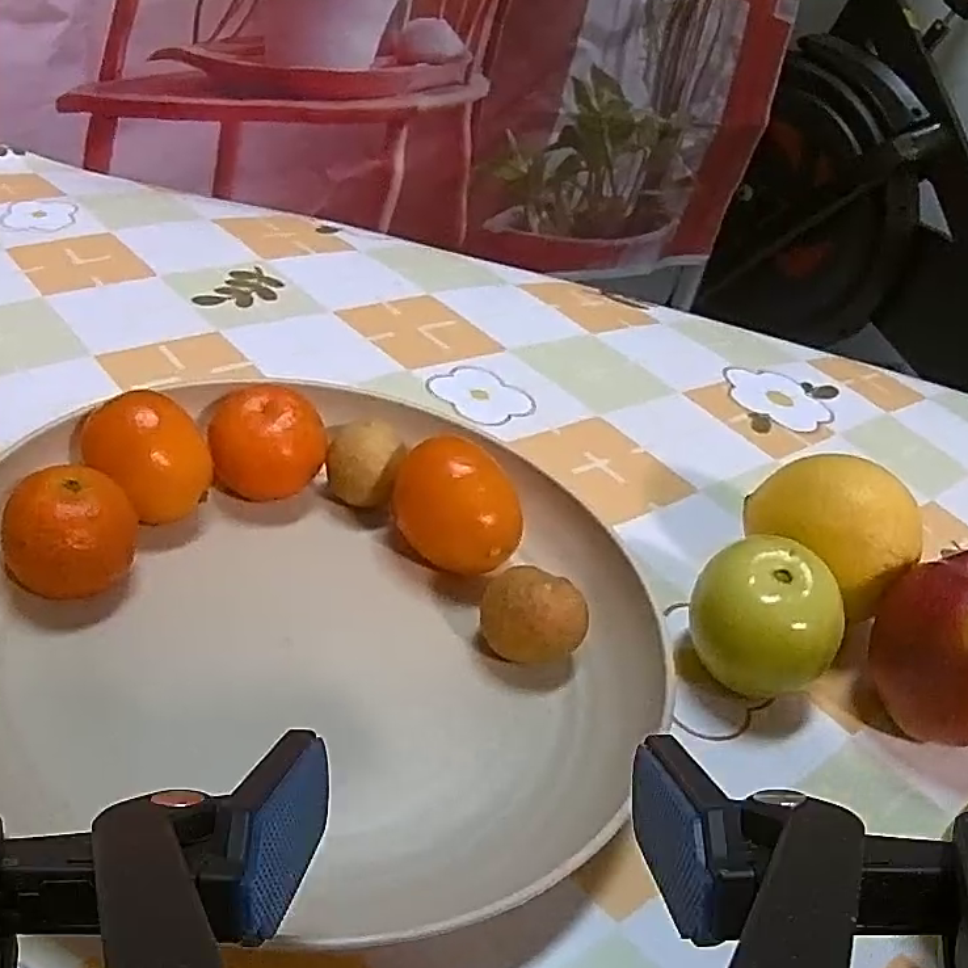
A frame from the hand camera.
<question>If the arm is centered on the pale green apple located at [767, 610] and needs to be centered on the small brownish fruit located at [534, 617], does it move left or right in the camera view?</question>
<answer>left</answer>
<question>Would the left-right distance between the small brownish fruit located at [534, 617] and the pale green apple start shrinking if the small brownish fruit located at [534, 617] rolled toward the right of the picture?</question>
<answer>yes</answer>
